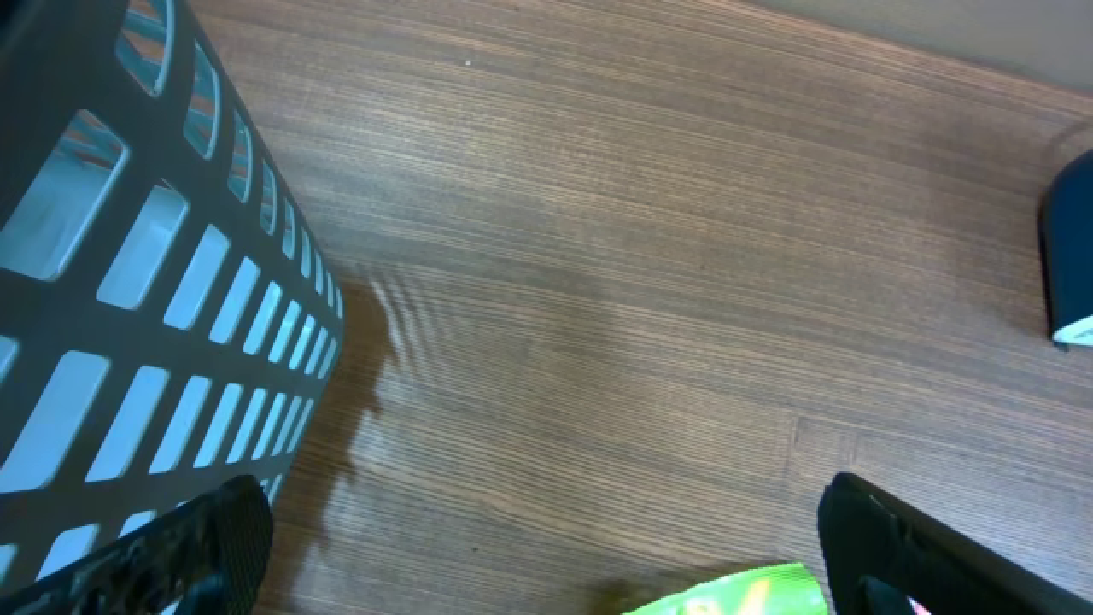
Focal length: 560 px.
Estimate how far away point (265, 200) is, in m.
0.170
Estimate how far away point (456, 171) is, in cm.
35.6
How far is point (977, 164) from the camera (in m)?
0.378
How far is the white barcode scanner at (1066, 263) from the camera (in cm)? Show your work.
Actual size ≈ 11.2 cm
Edges: (1066, 168), (1066, 347)
Apparent size = 347 - 168 = 179 px
Depth = focal length · actual size / apparent size = 560 · 11.2 / 179 = 35.0 cm
